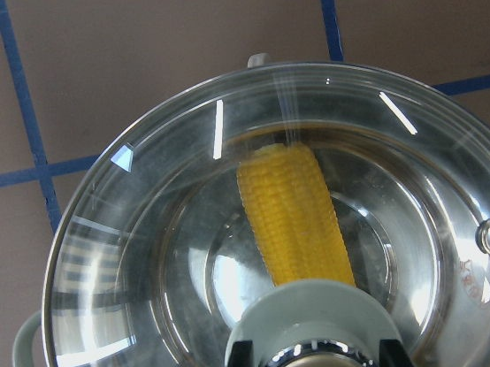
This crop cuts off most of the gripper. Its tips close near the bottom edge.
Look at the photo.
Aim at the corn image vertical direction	up
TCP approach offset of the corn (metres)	0.076
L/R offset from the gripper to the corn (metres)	left by 0.008
